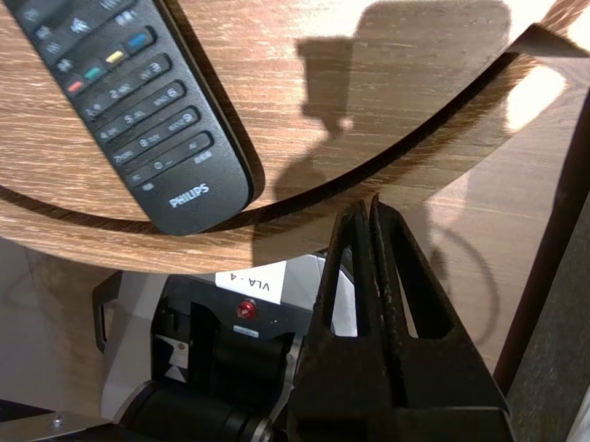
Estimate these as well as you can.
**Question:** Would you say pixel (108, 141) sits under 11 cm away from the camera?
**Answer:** nope

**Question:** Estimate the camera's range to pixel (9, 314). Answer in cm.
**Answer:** 107.6 cm

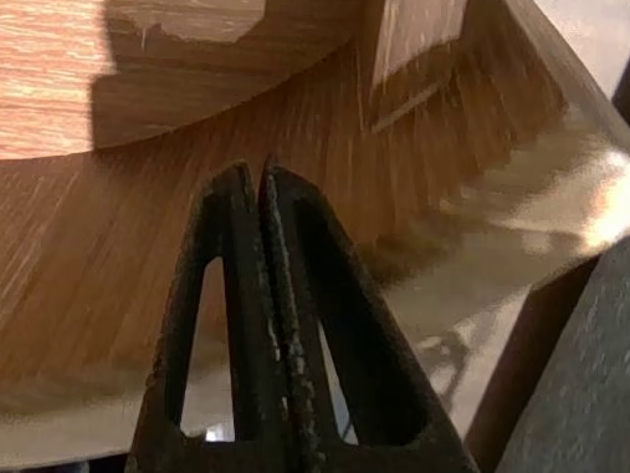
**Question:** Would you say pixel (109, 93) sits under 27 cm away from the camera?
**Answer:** yep

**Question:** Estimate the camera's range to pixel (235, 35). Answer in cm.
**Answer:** 20.6 cm

